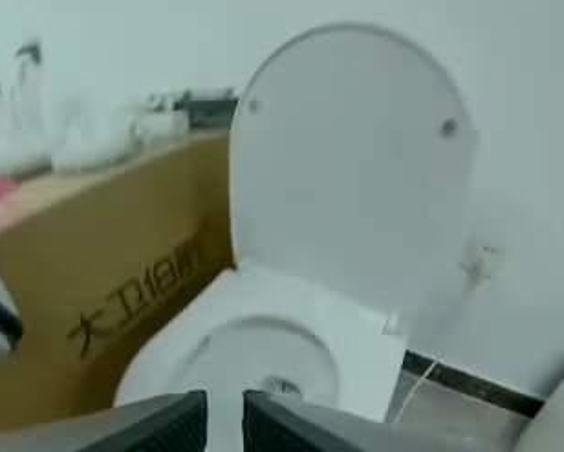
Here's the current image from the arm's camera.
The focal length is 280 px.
Question: How far is the surface at <96, 145> from where the picture was taken? Tell me briefly.
Answer: About 40.0 cm from the camera.

Question: Which sits closer to the camera, the surface at <110, 138> or the surface at <44, 326>, in this frame? Tell me briefly.
Answer: The surface at <44, 326>, it seems.

Question: Can you see whether the surface at <11, 246> or the surface at <379, 315> is farther from the camera? Tell me briefly.
Answer: The surface at <379, 315> is further away.

Question: What's the camera depth reading for the surface at <396, 165>? Tell me briefly.
Answer: 38.1 cm from the camera.

Question: I need the actual distance from the surface at <96, 145> to the surface at <379, 315>, not the on-screen one. Tell me briefly.
Answer: 56.8 cm or so.

Question: Along the viewing direction, how far away is the surface at <462, 419>? Tell me briefly.
Answer: Close to 59.5 cm.

Question: How far from the surface at <44, 326> is the surface at <462, 419>? Tell me briefly.
Answer: It comes to 95.6 cm.

